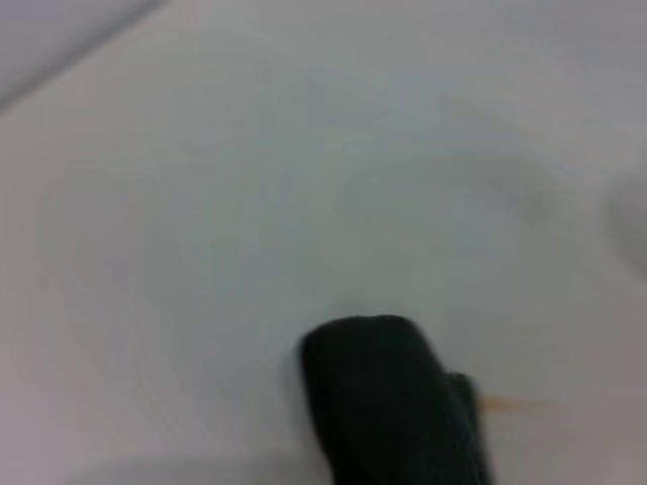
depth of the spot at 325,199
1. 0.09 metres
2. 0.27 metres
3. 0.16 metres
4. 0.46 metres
2
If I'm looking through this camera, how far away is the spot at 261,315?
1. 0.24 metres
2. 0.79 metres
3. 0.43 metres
1
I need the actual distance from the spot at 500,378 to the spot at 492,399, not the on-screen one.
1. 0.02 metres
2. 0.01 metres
2
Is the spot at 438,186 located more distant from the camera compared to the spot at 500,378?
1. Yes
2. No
1
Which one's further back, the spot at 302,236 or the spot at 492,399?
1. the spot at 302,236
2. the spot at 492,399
1
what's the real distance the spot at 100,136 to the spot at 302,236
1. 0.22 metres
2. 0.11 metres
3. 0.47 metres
2
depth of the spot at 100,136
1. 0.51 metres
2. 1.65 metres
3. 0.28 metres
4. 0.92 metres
3
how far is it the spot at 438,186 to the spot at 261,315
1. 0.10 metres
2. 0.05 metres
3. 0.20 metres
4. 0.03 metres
1
